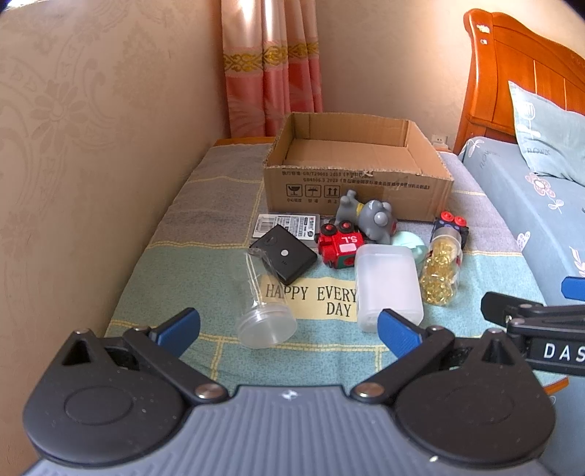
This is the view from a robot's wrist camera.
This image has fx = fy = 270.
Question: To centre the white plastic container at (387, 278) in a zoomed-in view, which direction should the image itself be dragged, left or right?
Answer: left

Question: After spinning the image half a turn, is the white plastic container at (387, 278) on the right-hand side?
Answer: no

